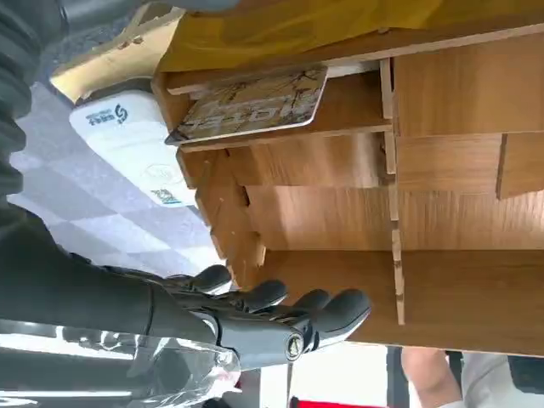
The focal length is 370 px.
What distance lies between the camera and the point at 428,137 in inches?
7.16

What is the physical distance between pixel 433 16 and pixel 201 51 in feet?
0.308

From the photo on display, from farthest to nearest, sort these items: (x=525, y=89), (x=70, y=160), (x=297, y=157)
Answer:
1. (x=70, y=160)
2. (x=297, y=157)
3. (x=525, y=89)

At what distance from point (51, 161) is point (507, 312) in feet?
6.764

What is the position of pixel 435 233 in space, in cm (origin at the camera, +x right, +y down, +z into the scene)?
(10.5, 1.9, 23.6)

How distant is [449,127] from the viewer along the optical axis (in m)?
0.159

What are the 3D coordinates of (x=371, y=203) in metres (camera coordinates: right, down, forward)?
(0.063, 0.000, 0.233)

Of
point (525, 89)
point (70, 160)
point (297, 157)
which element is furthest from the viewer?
point (70, 160)

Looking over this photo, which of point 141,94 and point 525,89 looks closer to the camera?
point 525,89

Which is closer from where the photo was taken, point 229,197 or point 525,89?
point 525,89

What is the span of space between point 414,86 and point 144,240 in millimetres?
2585

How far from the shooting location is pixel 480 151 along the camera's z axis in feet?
0.590

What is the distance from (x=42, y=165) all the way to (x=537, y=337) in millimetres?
2157

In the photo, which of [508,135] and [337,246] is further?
[337,246]

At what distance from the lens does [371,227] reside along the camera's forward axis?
0.806ft

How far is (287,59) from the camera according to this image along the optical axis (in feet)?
0.480

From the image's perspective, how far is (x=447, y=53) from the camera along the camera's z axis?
143 mm

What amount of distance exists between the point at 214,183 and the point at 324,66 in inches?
3.94

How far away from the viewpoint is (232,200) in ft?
0.779

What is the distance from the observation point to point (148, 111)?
0.793 feet

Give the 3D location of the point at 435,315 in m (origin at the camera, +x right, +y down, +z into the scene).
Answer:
(0.098, 0.067, 0.219)

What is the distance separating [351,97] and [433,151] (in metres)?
0.054

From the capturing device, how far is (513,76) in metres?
0.142
